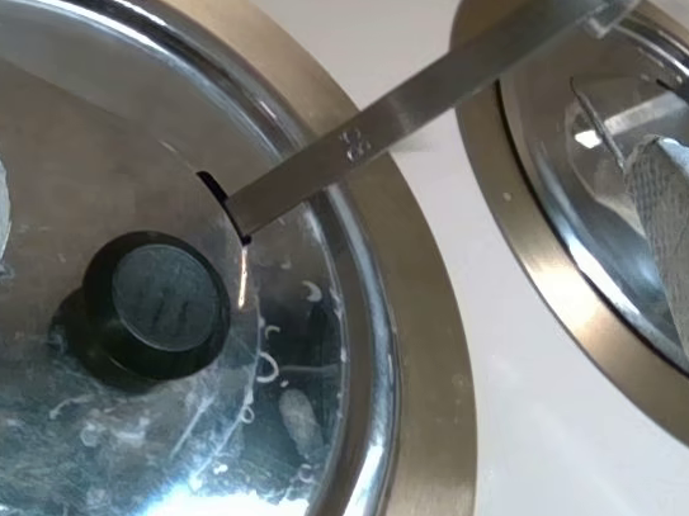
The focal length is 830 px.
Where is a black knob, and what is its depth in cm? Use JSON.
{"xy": [144, 315], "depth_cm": 22.1}
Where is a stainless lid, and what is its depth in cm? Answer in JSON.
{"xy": [183, 505], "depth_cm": 22.1}
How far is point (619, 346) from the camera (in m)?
0.35
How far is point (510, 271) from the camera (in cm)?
34.4
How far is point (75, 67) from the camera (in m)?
0.28
